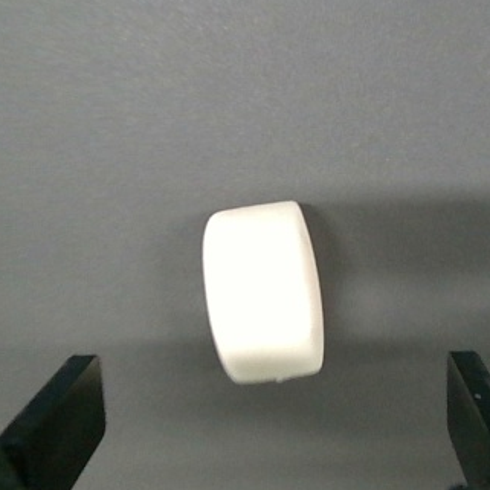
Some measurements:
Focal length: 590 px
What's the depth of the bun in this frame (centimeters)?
19.4
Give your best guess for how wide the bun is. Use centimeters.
3.9
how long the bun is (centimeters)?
6.1
